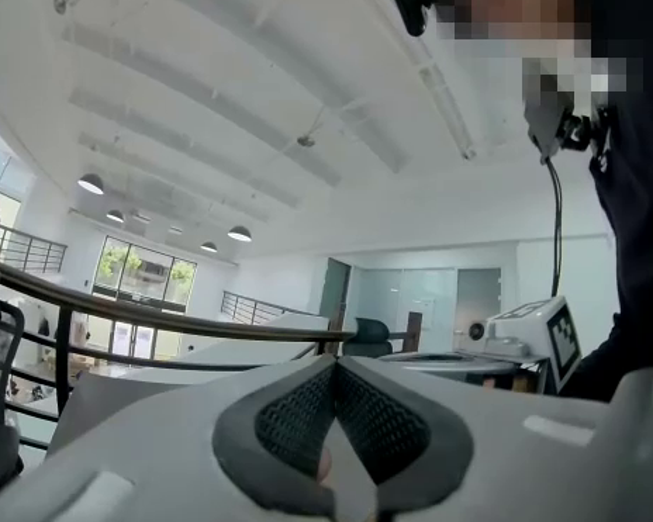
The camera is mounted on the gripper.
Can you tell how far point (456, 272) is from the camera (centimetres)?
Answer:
The depth is 395.6 centimetres.
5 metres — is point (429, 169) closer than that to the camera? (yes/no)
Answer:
yes
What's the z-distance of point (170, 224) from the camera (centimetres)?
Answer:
Roughly 542.0 centimetres from the viewpoint.
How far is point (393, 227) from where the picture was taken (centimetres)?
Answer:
Somewhere near 331.1 centimetres.
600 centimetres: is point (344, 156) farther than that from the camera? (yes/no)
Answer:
no
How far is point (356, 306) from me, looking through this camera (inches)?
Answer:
Point (356, 306) sits about 213.7 inches away.
